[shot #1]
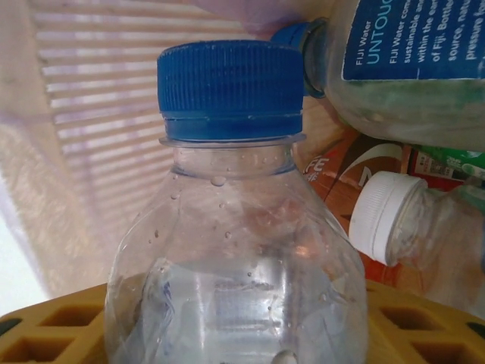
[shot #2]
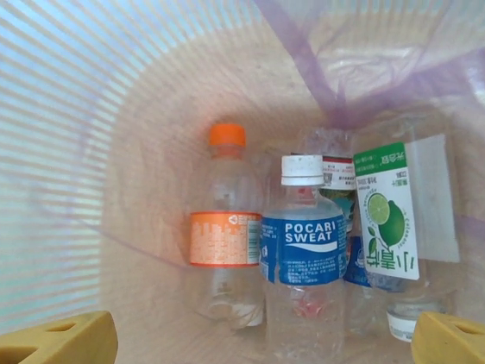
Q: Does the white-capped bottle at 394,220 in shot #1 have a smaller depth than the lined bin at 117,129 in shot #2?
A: Yes
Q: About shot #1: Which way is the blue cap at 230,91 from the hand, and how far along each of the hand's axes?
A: 0.2 centimeters left / 6.2 centimeters up / 1.0 centimeters back
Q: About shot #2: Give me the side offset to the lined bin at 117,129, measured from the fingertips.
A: 8.0 centimeters left
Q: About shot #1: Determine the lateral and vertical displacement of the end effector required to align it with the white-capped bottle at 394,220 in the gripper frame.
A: 5.9 centimeters right / 0.7 centimeters up
